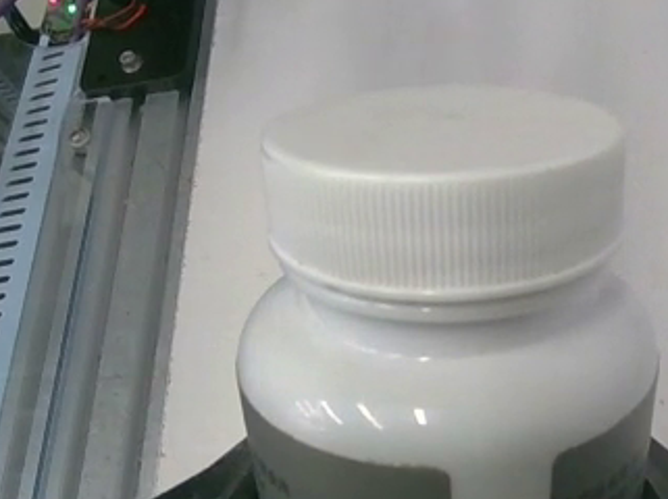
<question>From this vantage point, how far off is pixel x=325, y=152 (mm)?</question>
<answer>Pixel x=325, y=152 lies at roughly 84 millimetres from the camera.</answer>
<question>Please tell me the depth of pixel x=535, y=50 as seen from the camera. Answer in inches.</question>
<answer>From where the picture was taken, pixel x=535, y=50 is about 17.5 inches away.</answer>
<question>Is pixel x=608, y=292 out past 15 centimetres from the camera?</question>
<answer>No</answer>
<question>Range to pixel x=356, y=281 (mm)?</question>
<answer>In this image, the depth of pixel x=356, y=281 is roughly 81 millimetres.</answer>
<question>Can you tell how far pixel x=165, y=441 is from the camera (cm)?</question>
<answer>Pixel x=165, y=441 has a depth from the camera of 38.4 centimetres.</answer>
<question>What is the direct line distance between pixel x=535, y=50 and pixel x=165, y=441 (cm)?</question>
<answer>In the real scene, pixel x=535, y=50 and pixel x=165, y=441 are separated by 28.0 centimetres, point to point.</answer>
